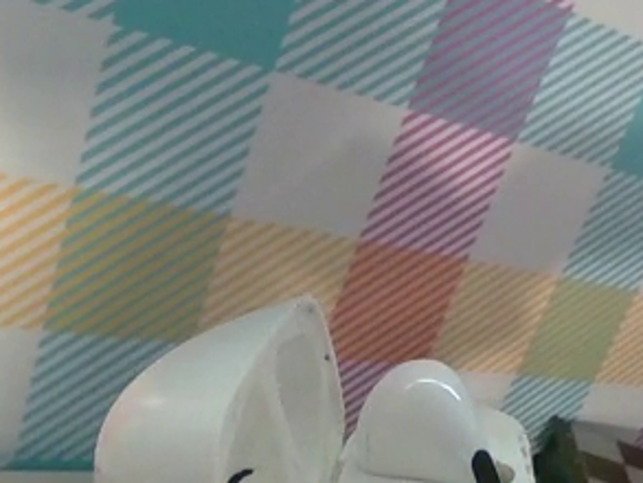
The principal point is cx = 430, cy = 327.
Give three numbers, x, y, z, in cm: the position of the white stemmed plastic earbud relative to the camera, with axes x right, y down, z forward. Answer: -0.1, 1.0, 8.5
